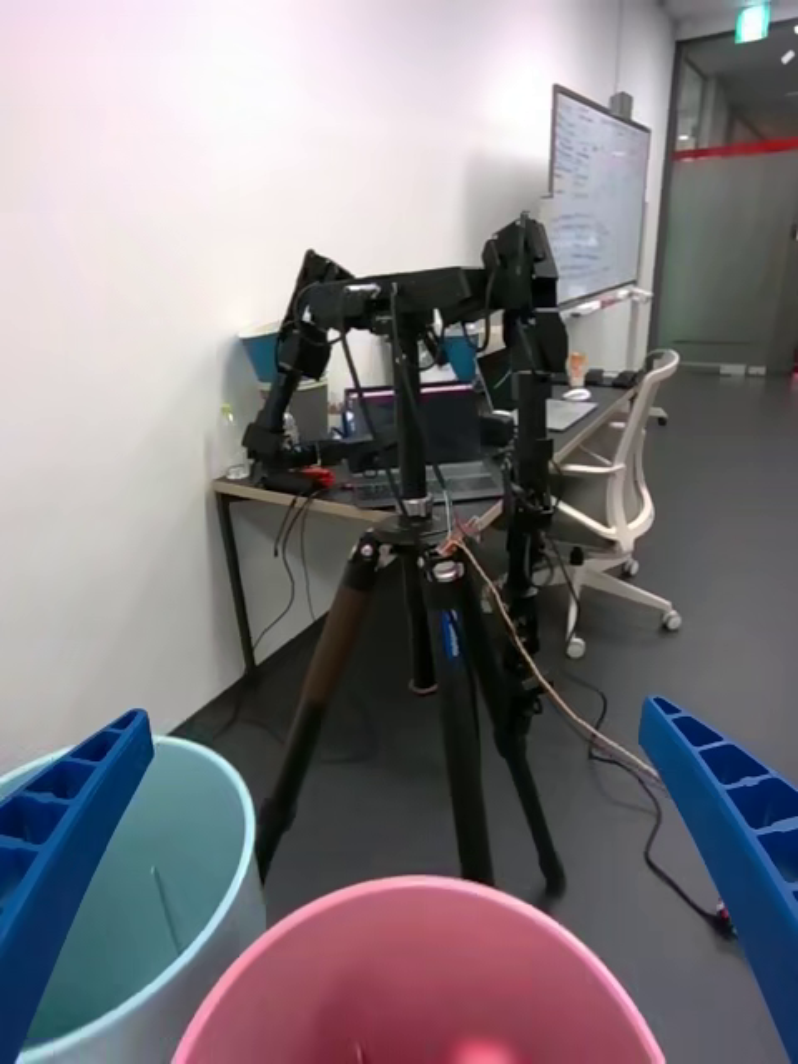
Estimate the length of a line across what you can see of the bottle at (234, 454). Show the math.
Real span ≈ 18.2 cm
Endpoints: (234, 414), (234, 479)
Apparent span = 479 - 414 = 65 px
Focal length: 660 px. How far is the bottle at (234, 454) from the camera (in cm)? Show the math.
Distance from the camera = focal length * real span / apparent span = 660 * 18.2 / 65 = 184.8 cm
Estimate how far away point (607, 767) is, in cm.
170.0
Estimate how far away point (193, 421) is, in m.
1.712
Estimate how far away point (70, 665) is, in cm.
153.4
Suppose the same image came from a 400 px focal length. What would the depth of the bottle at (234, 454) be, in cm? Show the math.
Distance from the camera = focal length * real span / apparent span = 400 * 18.2 / 65 = 112.0 cm
